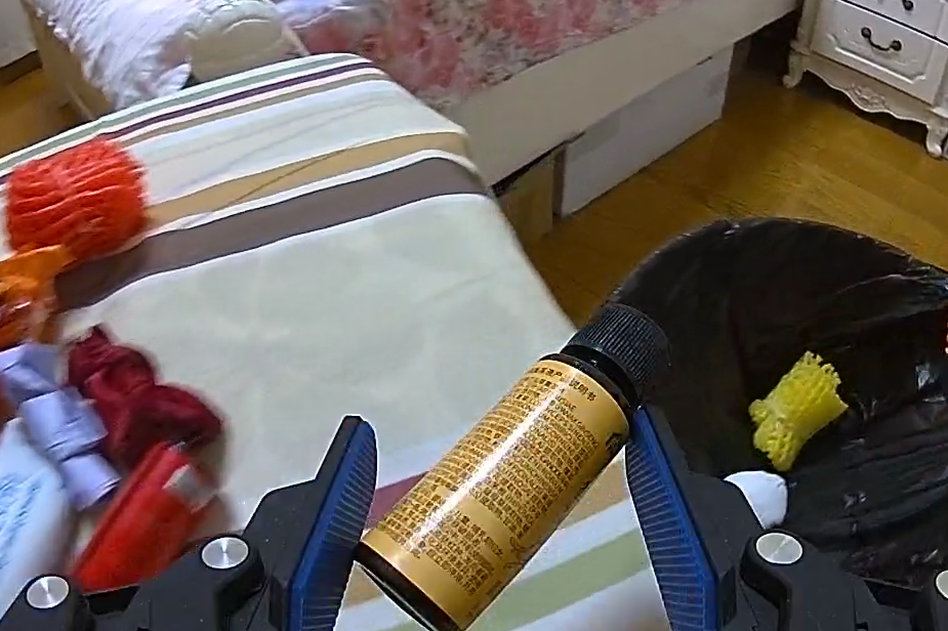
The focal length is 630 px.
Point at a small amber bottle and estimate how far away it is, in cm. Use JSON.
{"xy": [496, 498], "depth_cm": 9.5}
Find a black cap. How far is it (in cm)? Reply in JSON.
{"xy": [619, 343], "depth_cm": 11.7}
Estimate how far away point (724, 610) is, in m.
0.068
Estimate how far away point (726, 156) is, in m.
1.426
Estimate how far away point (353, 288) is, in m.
0.231
